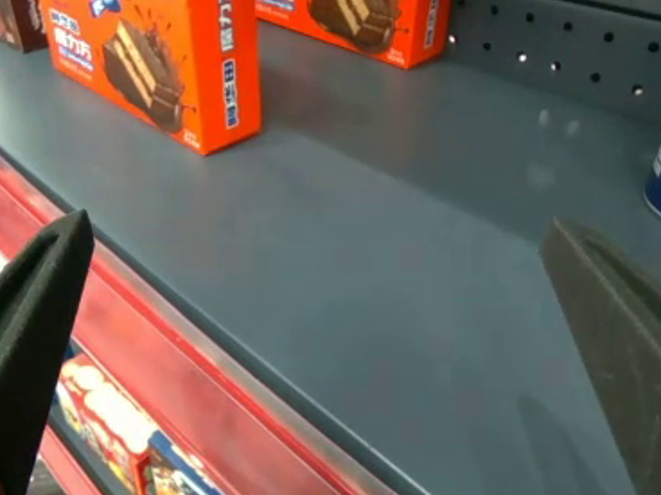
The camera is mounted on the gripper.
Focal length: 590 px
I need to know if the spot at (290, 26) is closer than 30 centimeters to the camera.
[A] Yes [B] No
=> B
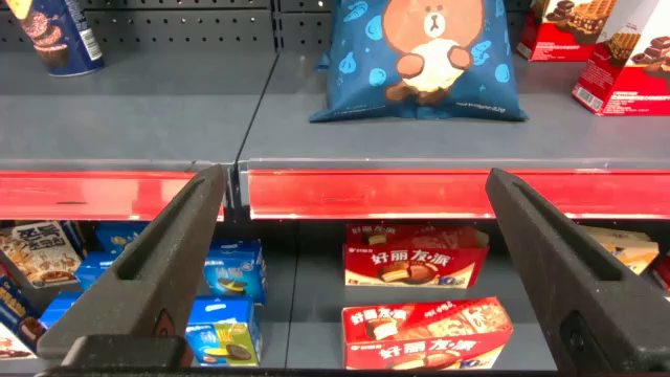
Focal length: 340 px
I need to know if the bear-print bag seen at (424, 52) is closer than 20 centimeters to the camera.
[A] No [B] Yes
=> A
